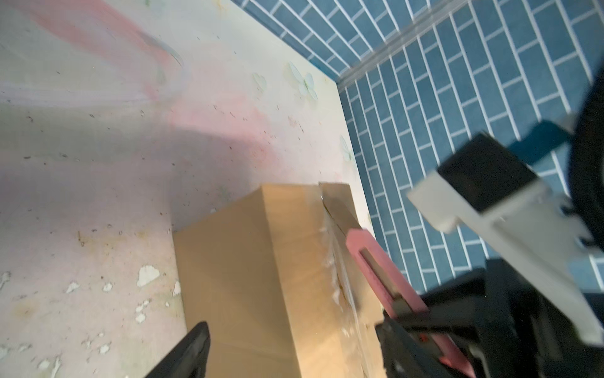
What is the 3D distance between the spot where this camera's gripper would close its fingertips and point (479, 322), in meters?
0.098

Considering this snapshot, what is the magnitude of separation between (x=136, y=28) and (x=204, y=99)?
0.104m

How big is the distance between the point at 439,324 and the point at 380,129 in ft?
2.340

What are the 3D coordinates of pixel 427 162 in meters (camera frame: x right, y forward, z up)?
(0.407, 0.642, 0.125)

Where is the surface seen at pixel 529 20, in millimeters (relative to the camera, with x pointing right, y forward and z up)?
(547, 497, 404)

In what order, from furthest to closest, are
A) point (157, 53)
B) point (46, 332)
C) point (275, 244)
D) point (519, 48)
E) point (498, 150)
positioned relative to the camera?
point (519, 48) > point (157, 53) > point (46, 332) > point (275, 244) > point (498, 150)

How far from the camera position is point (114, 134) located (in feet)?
0.751

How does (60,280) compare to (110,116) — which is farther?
(110,116)

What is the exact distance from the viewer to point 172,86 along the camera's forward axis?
291mm

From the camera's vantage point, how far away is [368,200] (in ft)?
2.530

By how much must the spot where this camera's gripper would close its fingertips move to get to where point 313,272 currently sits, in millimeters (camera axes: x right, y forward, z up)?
(15, 59, 7)

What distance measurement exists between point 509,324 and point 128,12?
0.459 meters

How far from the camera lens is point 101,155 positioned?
0.709 ft

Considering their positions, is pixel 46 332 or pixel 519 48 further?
pixel 519 48

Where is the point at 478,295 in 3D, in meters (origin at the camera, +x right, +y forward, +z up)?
(0.124, 0.142, -0.055)

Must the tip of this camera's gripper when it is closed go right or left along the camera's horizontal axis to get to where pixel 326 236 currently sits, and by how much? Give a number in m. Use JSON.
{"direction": "right", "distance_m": 0.027}

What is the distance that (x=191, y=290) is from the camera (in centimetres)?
22.1

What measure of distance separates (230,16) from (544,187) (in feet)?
1.737

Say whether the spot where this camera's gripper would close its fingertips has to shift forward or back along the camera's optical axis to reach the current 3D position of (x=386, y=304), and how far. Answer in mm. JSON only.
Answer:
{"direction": "forward", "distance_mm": 62}

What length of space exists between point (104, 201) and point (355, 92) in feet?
2.658

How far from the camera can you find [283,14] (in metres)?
0.520

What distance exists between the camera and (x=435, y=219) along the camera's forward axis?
0.100 meters

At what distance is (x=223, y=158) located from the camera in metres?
0.324

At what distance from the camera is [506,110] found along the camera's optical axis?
0.525 m

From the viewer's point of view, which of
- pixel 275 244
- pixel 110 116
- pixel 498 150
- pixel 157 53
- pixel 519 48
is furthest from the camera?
pixel 519 48

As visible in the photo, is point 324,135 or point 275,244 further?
point 324,135

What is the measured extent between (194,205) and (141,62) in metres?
0.181
